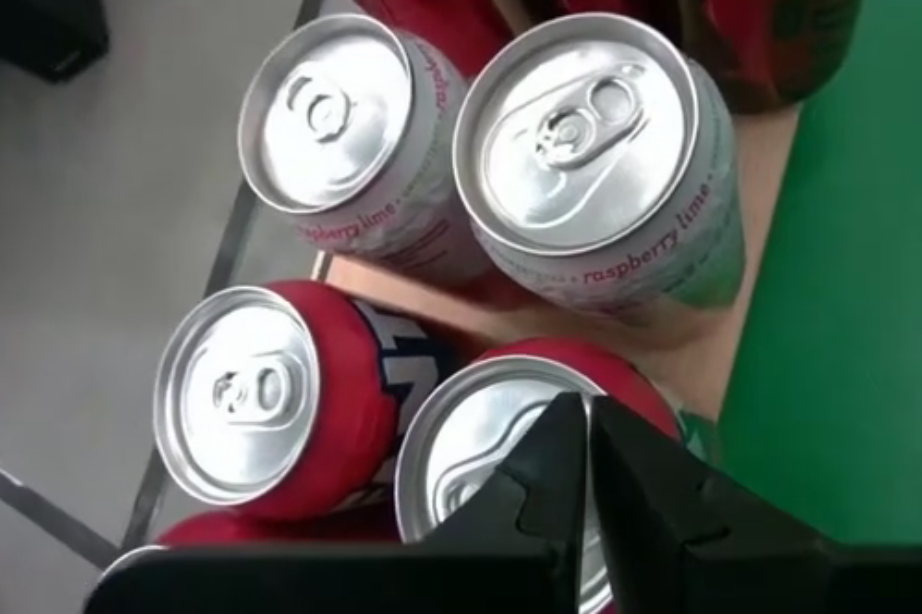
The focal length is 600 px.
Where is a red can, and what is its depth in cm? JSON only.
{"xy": [767, 23], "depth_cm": 17.2}
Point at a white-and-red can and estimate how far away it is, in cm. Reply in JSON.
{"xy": [483, 407], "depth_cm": 12.2}
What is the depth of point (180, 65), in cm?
172.0
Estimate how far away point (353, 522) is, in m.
0.174
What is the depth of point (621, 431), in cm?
8.7
